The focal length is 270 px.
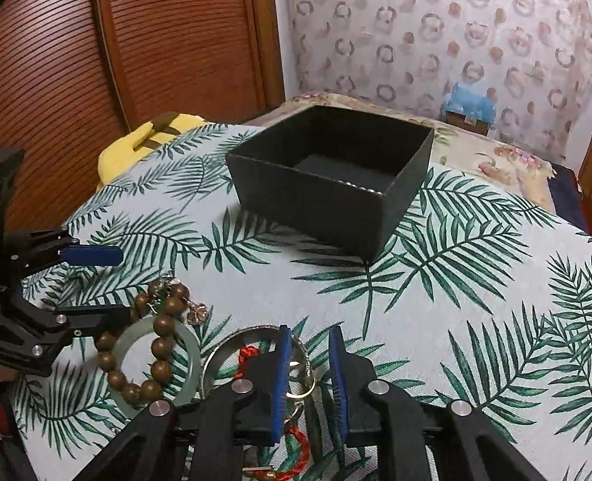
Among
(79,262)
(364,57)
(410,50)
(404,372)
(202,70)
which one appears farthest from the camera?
(364,57)

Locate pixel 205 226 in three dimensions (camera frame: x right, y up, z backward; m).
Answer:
(-0.080, 0.014, -0.229)

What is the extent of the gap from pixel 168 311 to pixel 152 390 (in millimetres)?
49

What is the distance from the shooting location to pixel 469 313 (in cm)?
13.9

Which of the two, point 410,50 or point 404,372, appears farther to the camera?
point 410,50

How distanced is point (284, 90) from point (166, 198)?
2272 millimetres

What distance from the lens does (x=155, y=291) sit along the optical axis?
16.4 cm

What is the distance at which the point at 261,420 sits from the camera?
63 mm

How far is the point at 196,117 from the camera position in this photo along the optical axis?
0.70 metres

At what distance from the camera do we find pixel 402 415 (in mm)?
58

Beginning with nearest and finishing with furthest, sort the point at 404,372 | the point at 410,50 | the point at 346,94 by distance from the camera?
the point at 404,372 → the point at 410,50 → the point at 346,94

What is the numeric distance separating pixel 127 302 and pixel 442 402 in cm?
22.4

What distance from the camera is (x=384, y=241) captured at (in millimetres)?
178

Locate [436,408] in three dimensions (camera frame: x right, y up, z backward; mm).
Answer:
(44, -51, -63)

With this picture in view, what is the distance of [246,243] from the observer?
206mm

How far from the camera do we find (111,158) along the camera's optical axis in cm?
53.2

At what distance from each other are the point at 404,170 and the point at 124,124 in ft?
3.15

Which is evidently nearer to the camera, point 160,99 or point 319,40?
point 160,99

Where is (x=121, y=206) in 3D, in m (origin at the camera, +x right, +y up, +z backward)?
(-0.220, 0.049, -0.289)

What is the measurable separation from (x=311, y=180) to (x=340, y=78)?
213.6 centimetres

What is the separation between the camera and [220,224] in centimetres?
22.8

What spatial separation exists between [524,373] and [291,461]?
143 millimetres

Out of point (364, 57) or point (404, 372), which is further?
point (364, 57)
